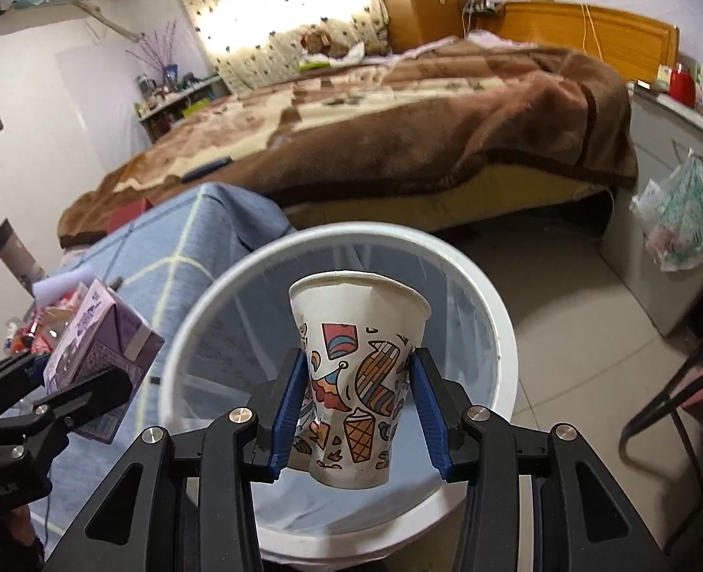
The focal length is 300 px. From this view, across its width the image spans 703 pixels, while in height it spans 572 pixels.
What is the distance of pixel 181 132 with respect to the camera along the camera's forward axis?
1086 mm

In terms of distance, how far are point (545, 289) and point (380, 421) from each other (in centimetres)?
80.3

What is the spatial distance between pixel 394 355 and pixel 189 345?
17.6 cm

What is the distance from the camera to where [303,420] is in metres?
0.106

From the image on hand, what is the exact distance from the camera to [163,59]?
162.2cm

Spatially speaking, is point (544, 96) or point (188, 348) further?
point (544, 96)

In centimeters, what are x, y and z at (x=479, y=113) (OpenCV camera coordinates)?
(26.3, -35.4, 51.4)

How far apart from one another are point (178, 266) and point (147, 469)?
0.280 meters

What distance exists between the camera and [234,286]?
24.2 centimetres

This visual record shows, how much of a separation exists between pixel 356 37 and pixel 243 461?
8.788 feet

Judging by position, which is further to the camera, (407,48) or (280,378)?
(407,48)

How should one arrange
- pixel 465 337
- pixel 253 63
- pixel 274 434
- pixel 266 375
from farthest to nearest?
1. pixel 253 63
2. pixel 266 375
3. pixel 465 337
4. pixel 274 434

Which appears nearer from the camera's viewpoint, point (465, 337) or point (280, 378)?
point (280, 378)

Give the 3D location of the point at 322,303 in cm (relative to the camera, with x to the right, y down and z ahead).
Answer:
(-1.0, 0.6, 10.4)

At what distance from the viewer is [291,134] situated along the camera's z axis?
0.649m

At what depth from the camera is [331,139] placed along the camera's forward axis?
1.763 feet

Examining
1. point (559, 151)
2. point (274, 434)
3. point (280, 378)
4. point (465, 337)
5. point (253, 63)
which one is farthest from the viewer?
point (253, 63)

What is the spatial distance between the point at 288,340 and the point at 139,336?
18.2 centimetres

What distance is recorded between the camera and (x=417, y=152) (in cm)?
52.9

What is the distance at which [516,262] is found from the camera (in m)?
0.793

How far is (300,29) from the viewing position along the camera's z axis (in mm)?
1762

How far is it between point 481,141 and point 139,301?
1.986 ft

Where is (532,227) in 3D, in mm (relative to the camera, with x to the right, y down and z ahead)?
(603, -195, 875)
